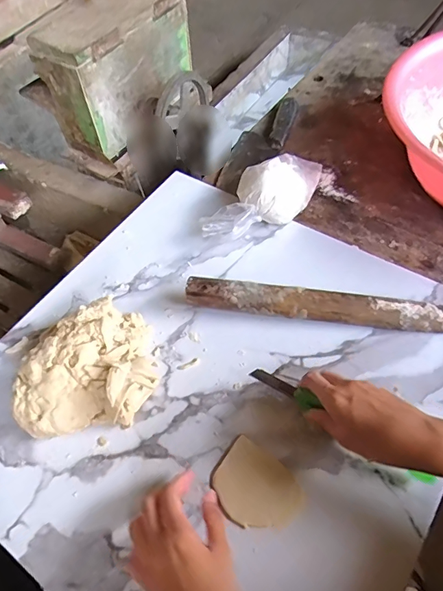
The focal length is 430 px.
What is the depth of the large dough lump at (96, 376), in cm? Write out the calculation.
Opposite edges: (16, 375), (161, 375)
Real size ~ 15.5 cm
Apparent size = 161 - 16 = 145 px
Distance = focal length * real size / apparent size = 430 * 15.5 / 145 = 46.0 cm
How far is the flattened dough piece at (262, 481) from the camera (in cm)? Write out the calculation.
Opposite edges: (218, 463), (294, 517)
Real size ~ 8.9 cm
Apparent size = sqrt((294 - 218)**2 + (517 - 463)**2) = 93 px
Distance = focal length * real size / apparent size = 430 * 8.9 / 93 = 41.2 cm
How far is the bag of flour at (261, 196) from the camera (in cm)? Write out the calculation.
Opposite edges: (200, 220), (321, 175)
Real size ~ 17.8 cm
Apparent size = sqrt((321 - 200)**2 + (220 - 175)**2) = 129 px
Distance = focal length * real size / apparent size = 430 * 17.8 / 129 = 59.3 cm
